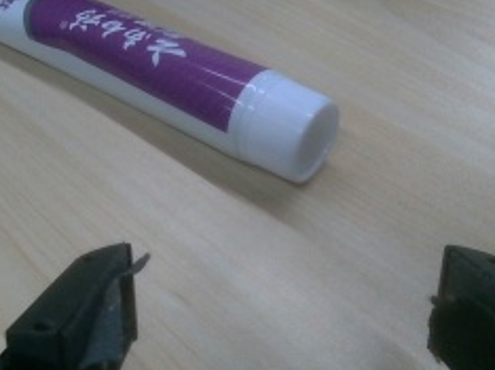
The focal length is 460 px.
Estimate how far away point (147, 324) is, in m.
0.13
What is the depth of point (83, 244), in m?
0.15
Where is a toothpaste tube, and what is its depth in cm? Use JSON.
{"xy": [216, 96], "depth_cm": 13.7}
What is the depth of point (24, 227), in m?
0.15
